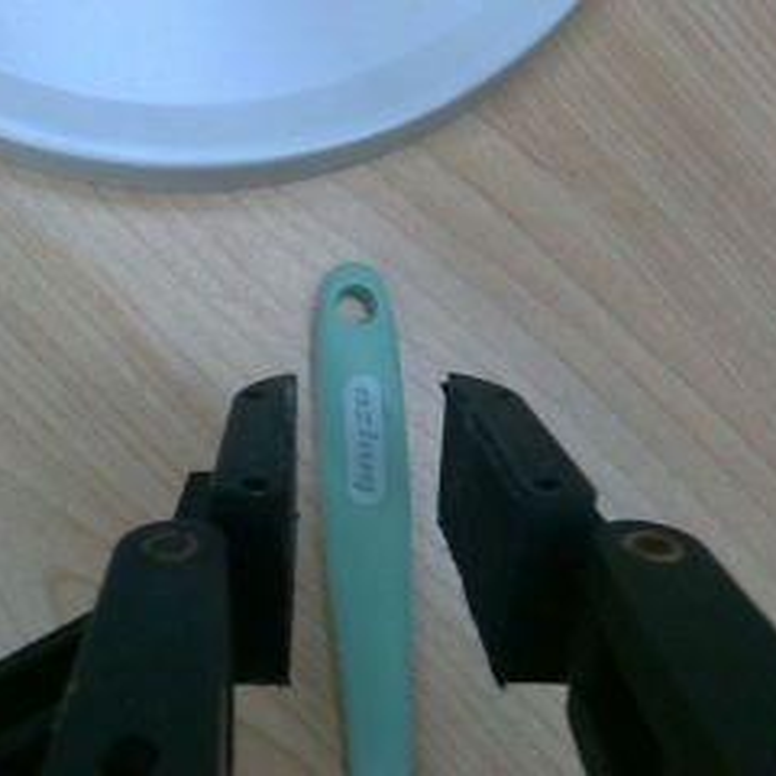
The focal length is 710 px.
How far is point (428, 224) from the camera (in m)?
0.15
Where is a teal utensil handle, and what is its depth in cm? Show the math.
Position in the image: (363, 451)
Edge pixels: (326, 523), (410, 517)
Apparent size = sqrt((410 - 326)**2 + (523 - 517)**2) = 84 px
Actual size ~ 1.6 cm
Distance = focal length * actual size / apparent size = 710 * 1.6 / 84 = 13.5 cm
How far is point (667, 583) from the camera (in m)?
0.06
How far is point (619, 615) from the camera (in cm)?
6.3
